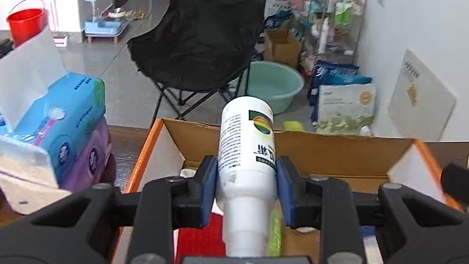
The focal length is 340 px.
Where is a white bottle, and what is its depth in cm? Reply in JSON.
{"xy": [248, 163], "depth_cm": 13.0}
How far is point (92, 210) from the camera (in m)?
0.079
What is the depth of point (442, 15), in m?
1.114
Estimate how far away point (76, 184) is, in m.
0.302
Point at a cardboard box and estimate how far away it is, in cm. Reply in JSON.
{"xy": [343, 147], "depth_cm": 40.7}
